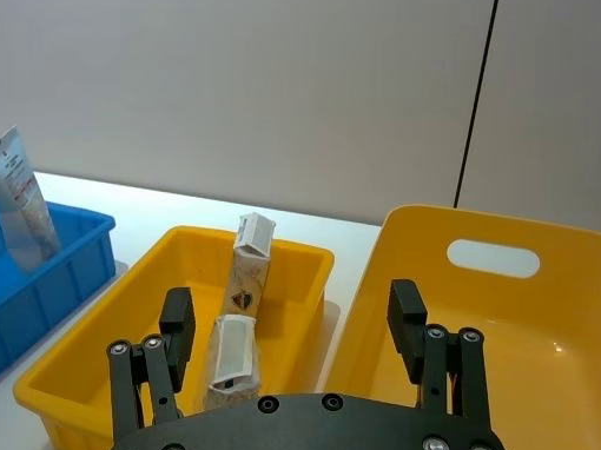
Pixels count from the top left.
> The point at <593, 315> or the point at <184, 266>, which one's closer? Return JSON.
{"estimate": "point at <593, 315>"}
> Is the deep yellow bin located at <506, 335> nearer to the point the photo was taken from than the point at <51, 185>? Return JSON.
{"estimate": true}
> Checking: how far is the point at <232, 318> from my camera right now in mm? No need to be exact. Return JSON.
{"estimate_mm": 321}
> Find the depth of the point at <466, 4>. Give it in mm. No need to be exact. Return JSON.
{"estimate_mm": 488}
